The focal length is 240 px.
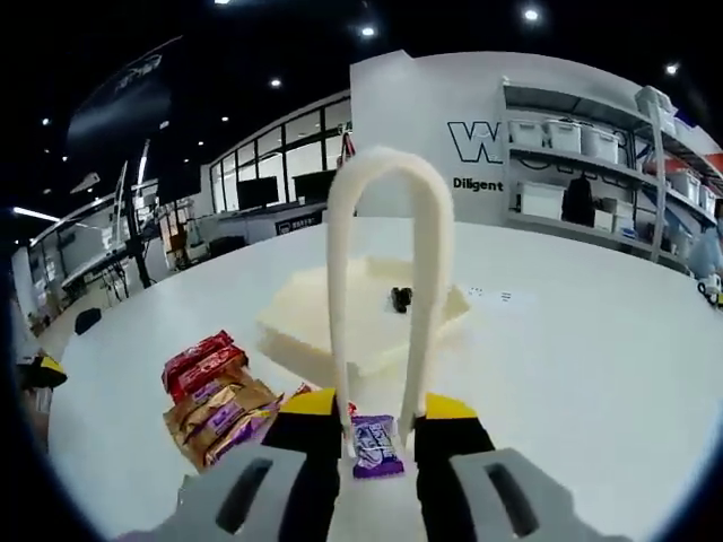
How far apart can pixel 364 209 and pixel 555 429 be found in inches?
133.24

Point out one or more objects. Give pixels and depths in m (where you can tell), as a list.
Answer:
- tray (362, 316): 0.260 m
- purple candy (374, 442)

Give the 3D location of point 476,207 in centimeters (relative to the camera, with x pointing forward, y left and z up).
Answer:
(274.6, -129.6, 97.8)

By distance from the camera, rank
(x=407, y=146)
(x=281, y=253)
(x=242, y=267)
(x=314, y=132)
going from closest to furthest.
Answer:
(x=242, y=267), (x=281, y=253), (x=407, y=146), (x=314, y=132)

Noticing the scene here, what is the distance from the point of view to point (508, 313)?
0.26 metres

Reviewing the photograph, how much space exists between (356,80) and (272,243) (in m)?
3.22

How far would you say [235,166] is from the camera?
4565 mm

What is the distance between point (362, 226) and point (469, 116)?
103.86 inches

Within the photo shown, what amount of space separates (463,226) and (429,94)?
2.69m

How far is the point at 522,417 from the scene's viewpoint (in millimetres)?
126

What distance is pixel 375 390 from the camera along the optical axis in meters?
0.17

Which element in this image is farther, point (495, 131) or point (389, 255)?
point (495, 131)

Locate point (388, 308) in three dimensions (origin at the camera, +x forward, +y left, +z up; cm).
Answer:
(27.1, -1.5, -2.9)

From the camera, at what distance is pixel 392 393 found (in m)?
0.17

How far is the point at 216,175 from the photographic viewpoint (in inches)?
188.05

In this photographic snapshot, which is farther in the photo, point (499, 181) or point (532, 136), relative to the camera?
point (499, 181)

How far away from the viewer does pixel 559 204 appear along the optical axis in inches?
68.48

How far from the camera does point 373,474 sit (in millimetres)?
97
